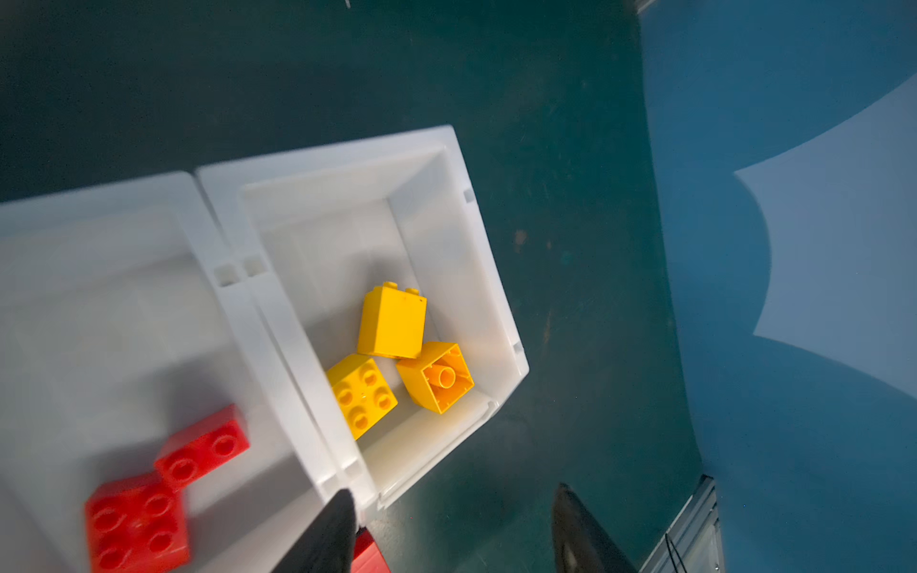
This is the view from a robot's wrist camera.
Which way must the long red lego at pixel (208,442) move to reach the yellow brick at pixel (393,309), left or right?
=> right
Considering only the vertical axis of the image, is the yellow brick at pixel (393,309) down or up from the long red lego at pixel (208,442)?
=> up
